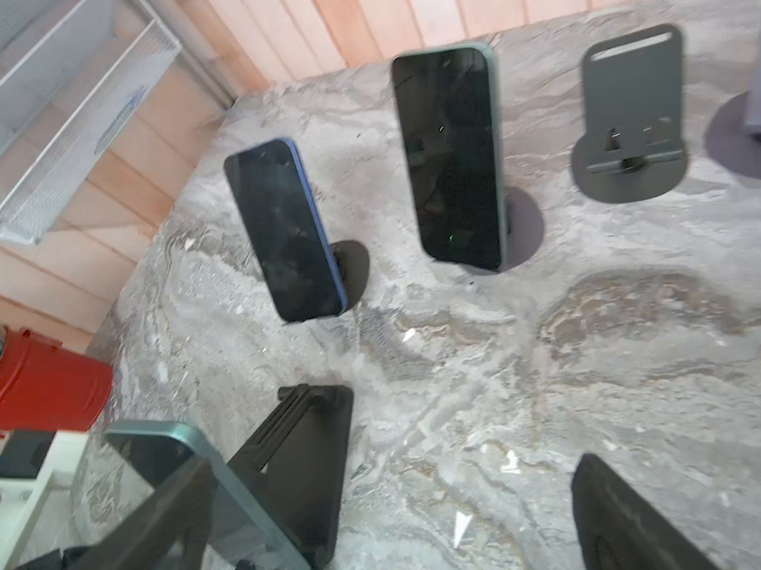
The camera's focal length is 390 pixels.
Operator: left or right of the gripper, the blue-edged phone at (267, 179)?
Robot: left
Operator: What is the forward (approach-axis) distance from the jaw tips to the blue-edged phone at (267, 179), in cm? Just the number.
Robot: 25.3
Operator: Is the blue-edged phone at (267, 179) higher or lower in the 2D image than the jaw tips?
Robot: higher
